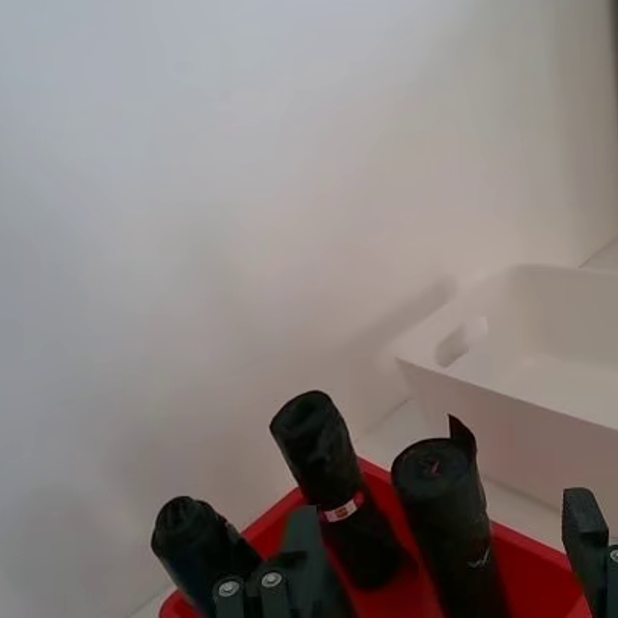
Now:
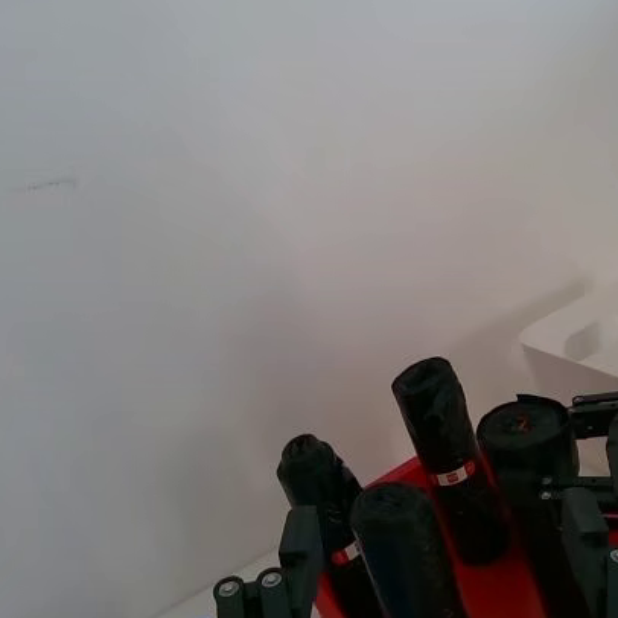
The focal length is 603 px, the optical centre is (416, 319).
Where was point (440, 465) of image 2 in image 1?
[328, 502]
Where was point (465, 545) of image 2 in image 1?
[358, 574]
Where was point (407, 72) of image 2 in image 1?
[253, 79]
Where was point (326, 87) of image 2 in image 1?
[163, 97]
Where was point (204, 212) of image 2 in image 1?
[27, 247]
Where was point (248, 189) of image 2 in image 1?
[80, 217]
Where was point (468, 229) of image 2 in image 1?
[329, 241]
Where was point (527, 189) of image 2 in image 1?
[386, 196]
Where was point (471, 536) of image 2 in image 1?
[364, 565]
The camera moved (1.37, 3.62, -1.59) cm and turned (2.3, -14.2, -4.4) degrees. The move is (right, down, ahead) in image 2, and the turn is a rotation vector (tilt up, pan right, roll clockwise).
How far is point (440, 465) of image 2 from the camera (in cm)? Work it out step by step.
Same point in image 1: (328, 502)
Lens distortion: small
Without the rotation = (328, 502) rotated by (-2.3, 14.2, 4.4) degrees = (463, 526)
Parallax in y = 526 - 465 = 61 px
Pixels from centre = 526 - 319 = 207 px
Depth = (focal length * move down - pixels from centre * move ahead) / parallax = (603 * 3.62 - 207 * (-1.59)) / 61 = (2182.86 - (-329.13)) / 61 = 2511.99 / 61 = 41.2 cm
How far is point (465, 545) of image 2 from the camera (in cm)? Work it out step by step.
Same point in image 1: (358, 574)
Lens distortion: small
Without the rotation = (358, 574) rotated by (-2.3, 14.2, 4.4) degrees = (488, 604)
Parallax in y = 604 - 545 = 59 px
Pixels from centre = 604 - 319 = 285 px
Depth = (focal length * move down - pixels from centre * move ahead) / parallax = (603 * 3.62 - 285 * (-1.59)) / 59 = (2182.86 - (-453.15)) / 59 = 2636.01 / 59 = 44.7 cm
